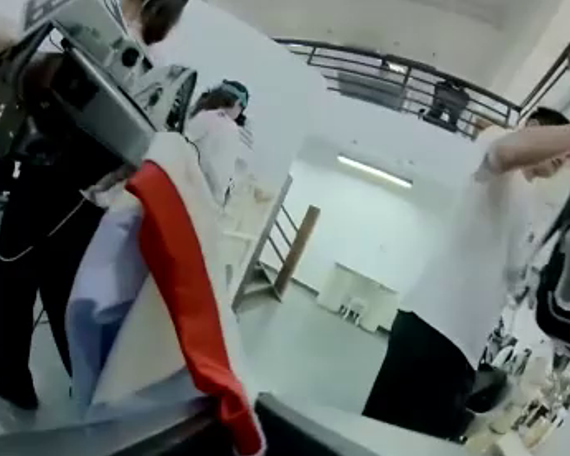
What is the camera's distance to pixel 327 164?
4.48 metres

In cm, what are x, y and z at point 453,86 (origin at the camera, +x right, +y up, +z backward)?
(232.0, 199.7, -301.7)

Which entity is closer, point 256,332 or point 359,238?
point 256,332

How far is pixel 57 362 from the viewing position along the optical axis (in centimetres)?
77.6

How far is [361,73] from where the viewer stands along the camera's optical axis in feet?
11.07

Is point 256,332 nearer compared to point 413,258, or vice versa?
point 256,332

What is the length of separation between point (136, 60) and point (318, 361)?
2.30 meters

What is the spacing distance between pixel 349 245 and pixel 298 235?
1.36 m

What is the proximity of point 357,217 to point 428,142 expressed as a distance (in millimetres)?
1626

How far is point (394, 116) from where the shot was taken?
10.216 ft

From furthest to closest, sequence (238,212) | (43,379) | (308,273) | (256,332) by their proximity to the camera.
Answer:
(308,273)
(256,332)
(238,212)
(43,379)

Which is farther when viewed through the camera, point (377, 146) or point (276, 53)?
point (377, 146)

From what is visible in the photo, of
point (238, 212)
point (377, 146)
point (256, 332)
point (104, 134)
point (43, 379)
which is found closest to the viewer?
point (104, 134)

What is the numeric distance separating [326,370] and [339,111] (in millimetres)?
3367

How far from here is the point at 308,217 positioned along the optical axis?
3.22 metres

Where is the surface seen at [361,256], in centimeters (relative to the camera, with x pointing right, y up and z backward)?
(128.0, -46.3, -414.0)

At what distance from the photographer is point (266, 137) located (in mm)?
1810

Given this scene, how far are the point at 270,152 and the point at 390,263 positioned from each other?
3070 millimetres

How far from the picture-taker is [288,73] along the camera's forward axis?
1823 mm

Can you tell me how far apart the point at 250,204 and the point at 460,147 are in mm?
2804

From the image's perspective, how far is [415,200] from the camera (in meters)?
4.00

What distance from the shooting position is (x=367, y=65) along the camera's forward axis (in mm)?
3381

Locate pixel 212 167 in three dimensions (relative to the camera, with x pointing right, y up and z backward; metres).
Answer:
(-0.345, 0.298, -1.181)
